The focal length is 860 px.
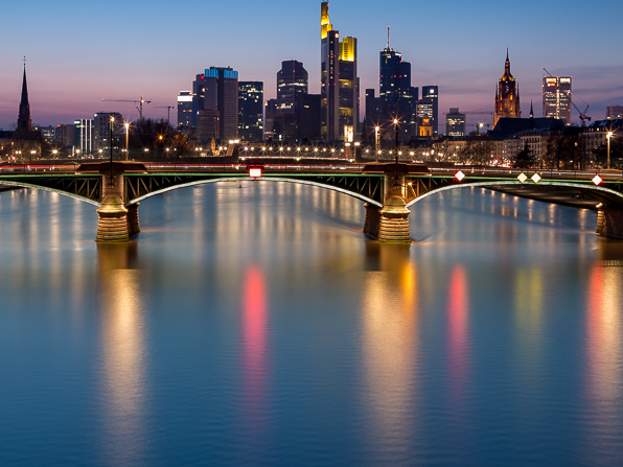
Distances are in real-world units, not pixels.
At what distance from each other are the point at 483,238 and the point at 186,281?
110 ft

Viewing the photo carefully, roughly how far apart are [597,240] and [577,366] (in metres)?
43.5

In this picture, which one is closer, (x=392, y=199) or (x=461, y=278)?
(x=461, y=278)

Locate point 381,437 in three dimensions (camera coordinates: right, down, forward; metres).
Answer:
(1.82, 5.39, 22.76)

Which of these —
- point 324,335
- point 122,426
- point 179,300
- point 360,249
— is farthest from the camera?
point 360,249

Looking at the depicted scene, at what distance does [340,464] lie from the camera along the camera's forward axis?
20672 mm

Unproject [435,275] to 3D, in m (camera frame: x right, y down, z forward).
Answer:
(7.37, 2.51, 51.81)

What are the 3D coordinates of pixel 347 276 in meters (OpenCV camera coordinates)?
(2.11, 2.55, 51.02)

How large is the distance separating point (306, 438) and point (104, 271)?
31957 mm

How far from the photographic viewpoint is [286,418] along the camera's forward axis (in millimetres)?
23943

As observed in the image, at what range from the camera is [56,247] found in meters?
64.3

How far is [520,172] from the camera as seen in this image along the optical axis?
70.6 meters

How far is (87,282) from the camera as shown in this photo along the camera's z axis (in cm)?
4738

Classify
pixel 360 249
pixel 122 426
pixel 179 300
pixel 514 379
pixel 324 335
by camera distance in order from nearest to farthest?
pixel 122 426 < pixel 514 379 < pixel 324 335 < pixel 179 300 < pixel 360 249

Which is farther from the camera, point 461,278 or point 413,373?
point 461,278

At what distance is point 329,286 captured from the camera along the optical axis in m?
47.1

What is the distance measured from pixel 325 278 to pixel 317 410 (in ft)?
83.2

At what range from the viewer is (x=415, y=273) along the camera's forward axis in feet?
172

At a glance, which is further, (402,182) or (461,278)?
(402,182)

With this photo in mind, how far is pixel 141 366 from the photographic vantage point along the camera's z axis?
97.1ft

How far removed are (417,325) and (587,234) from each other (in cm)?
4424

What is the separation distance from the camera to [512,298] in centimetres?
4442

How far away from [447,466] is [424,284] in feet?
91.2
